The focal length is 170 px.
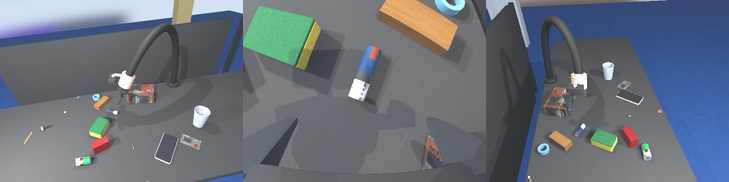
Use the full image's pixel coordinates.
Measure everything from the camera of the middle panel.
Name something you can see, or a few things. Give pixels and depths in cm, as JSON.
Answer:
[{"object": "block", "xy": [417, 22], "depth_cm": 19.7}, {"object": "battery", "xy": [365, 73], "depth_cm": 20.6}, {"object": "sponge", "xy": [282, 36], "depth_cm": 19.2}]

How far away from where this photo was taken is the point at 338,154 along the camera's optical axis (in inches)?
8.91

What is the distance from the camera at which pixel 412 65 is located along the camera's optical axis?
0.226m

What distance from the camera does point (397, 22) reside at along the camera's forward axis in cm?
20.5

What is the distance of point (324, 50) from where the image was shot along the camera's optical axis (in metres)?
0.228

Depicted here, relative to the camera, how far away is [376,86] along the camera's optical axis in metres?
0.227

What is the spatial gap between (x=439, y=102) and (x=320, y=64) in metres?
0.178

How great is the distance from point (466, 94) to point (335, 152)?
8.36 inches

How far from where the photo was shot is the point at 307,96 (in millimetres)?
228

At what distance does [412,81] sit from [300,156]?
0.197m

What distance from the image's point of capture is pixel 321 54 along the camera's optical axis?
0.228 meters

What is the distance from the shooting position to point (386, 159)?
0.738 ft

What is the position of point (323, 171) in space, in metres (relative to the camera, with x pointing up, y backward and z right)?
(-0.121, -0.226, -0.059)

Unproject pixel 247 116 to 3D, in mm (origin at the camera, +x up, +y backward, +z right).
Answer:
(-47, -229, -193)

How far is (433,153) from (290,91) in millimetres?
213
